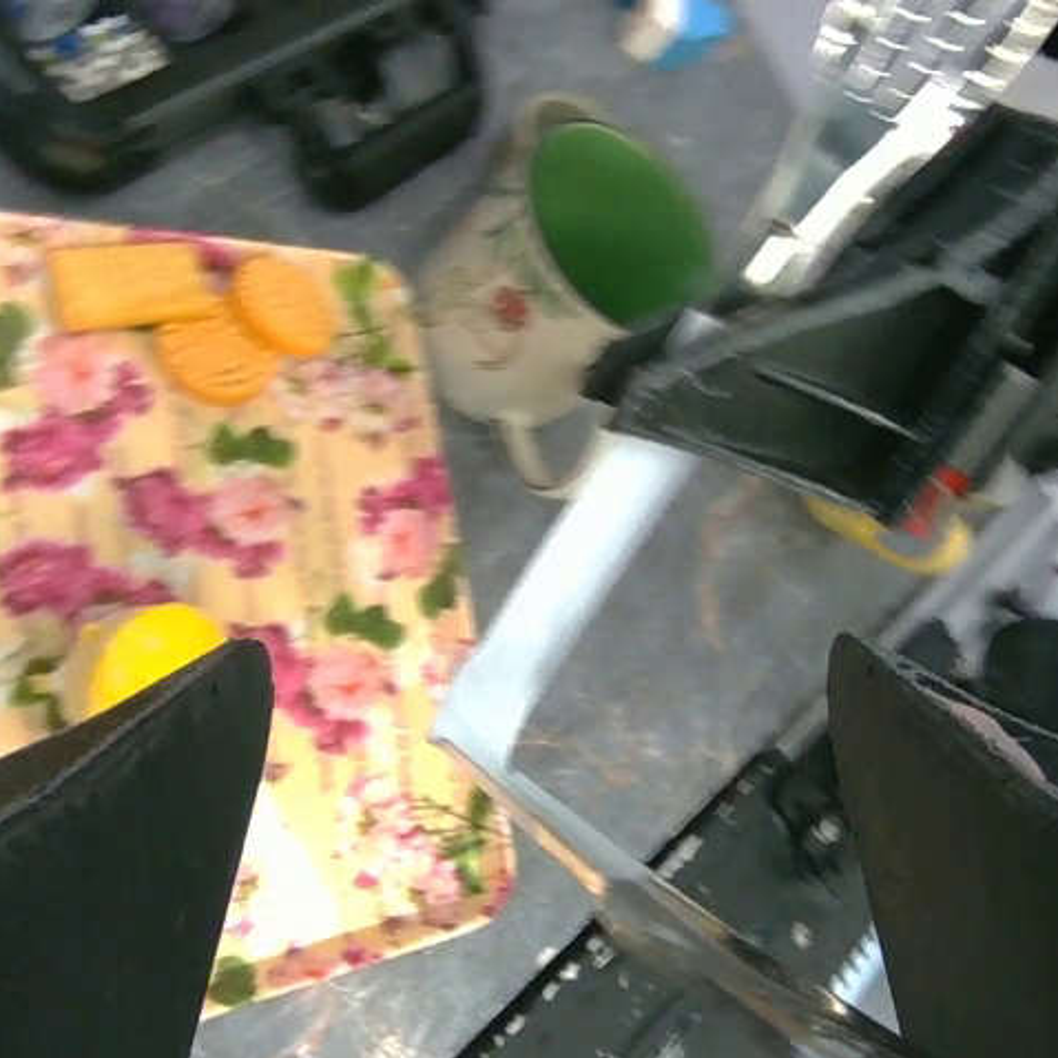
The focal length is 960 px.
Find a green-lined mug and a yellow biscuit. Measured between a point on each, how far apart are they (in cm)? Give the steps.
Green-lined mug: pixel (505, 297), depth ≈ 39.5 cm
Yellow biscuit: pixel (129, 286), depth ≈ 36.8 cm
Offset in the image plane ≈ 14.4 cm
Depth offset = 39.5 − 36.8 = 2.7 cm
Distance = √(offset in the image plane² + depth offset²) = √(14.4² + 2.7²) = 14.7 cm
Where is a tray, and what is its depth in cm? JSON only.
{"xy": [49, 514], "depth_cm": 34.5}
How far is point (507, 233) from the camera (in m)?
0.382
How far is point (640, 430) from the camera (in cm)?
22.7
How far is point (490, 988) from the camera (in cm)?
39.5
